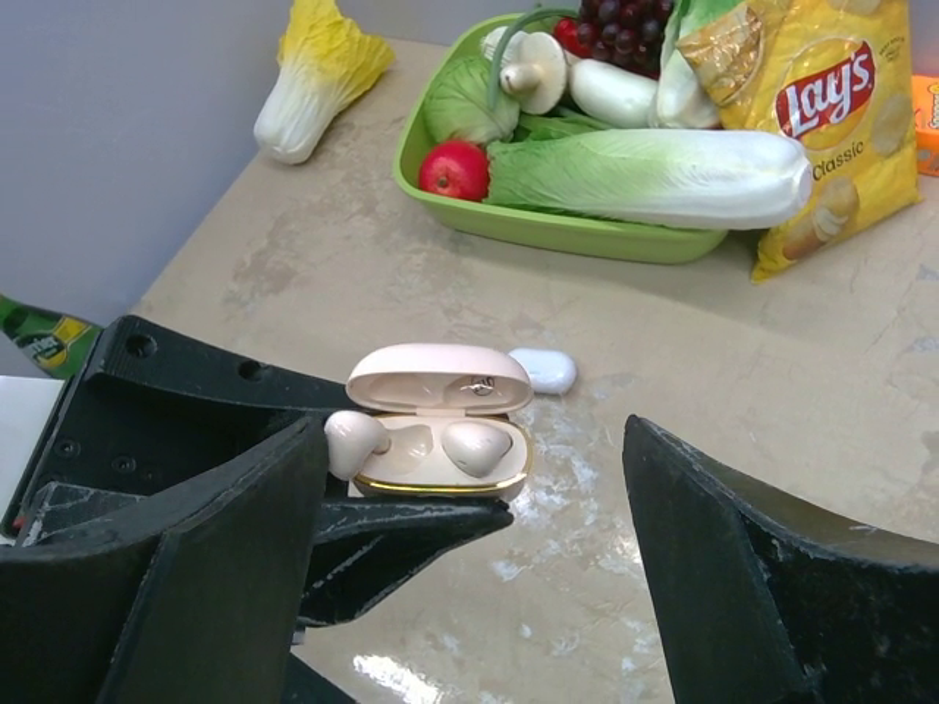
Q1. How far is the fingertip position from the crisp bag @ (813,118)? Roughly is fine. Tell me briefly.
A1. About 45 cm from the crisp bag @ (813,118).

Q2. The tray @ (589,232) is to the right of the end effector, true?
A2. Yep

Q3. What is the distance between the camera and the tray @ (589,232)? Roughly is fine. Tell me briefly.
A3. Close to 51 cm.

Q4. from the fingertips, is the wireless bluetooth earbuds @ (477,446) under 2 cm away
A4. Yep

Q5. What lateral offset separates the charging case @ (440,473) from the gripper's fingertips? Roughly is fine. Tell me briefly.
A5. Just about 1 cm to the left.

